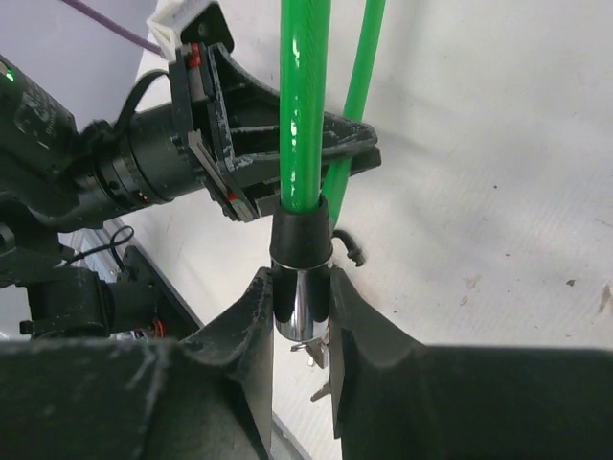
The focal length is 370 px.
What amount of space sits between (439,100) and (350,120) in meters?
0.090

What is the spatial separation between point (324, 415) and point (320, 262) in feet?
0.757

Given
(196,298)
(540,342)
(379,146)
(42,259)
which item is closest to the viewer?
(540,342)

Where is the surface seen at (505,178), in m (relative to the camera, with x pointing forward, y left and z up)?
(0.230, -0.123, 0.034)

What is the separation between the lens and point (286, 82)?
96 mm

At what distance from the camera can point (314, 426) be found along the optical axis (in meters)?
0.313

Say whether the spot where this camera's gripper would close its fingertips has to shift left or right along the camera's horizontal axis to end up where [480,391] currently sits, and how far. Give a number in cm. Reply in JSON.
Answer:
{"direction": "right", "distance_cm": 1.6}

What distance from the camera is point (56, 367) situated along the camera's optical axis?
33 millimetres

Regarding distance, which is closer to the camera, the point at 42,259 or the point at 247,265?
the point at 42,259

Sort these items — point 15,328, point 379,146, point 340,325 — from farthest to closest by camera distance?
point 15,328, point 379,146, point 340,325

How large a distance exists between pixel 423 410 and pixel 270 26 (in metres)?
0.399

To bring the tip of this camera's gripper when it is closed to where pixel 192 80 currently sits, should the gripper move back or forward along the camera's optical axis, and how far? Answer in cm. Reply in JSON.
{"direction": "forward", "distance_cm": 6.6}

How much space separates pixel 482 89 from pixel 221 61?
0.548ft

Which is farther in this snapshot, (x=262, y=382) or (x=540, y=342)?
(x=540, y=342)

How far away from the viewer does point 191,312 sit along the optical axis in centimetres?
43.6

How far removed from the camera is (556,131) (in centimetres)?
21.4

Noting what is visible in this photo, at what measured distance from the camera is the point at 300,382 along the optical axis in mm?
325

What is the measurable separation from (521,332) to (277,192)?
168mm

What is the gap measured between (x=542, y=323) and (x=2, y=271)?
0.324 metres

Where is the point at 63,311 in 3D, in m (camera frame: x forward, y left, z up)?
(0.368, 0.244, -0.079)

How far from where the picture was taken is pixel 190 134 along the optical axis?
0.610ft

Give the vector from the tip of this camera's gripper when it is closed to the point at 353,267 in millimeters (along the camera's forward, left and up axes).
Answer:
(146, -38, -10)

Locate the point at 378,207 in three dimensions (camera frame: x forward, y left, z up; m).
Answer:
(0.285, -0.054, 0.019)

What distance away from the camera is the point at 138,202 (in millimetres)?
228

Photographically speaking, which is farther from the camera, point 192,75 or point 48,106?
point 192,75

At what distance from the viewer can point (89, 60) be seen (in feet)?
1.893

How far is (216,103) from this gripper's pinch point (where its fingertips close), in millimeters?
116
